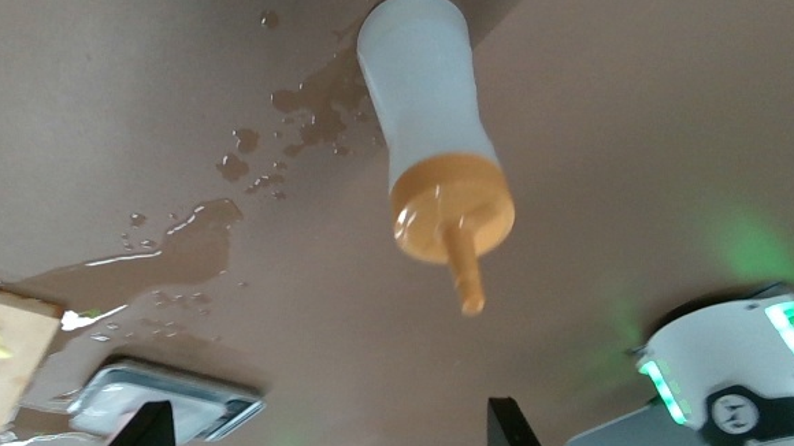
How far should the end effector advance along its axis to be level with the translucent whitish squeeze bottle at (451, 196), in cm? Roughly is fine. -> 6
camera image wise should i go up or down to be aiming at the translucent whitish squeeze bottle at (451, 196) -> up
what's the side-to-side gap from the fingers to the translucent whitish squeeze bottle at (451, 196)
(Unit: cm) Roughly is fine. -> right: 5
